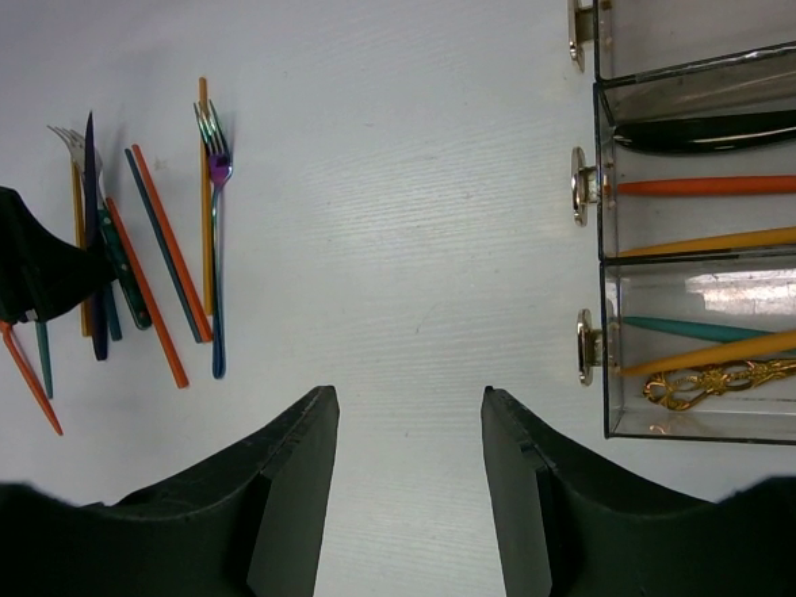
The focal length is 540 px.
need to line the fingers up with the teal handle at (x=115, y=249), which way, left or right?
Left
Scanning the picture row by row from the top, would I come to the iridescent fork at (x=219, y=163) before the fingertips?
Yes
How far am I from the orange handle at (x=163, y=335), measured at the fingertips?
~35.6 cm
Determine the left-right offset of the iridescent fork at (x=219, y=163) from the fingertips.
Left by 14.7 cm
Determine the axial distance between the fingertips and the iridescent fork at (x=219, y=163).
~28.0 cm
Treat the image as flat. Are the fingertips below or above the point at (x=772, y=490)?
Above
